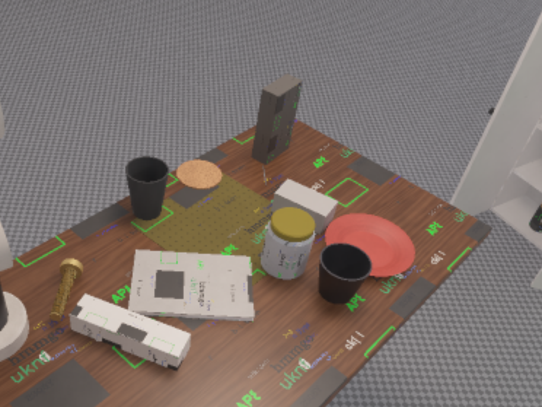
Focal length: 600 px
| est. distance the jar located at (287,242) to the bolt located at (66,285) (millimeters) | 373 |
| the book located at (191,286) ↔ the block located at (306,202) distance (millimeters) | 296 |
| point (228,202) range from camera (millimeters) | 1208 |
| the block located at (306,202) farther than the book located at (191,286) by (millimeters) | 162 |
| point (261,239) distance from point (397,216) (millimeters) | 299 |
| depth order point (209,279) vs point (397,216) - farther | point (397,216) |
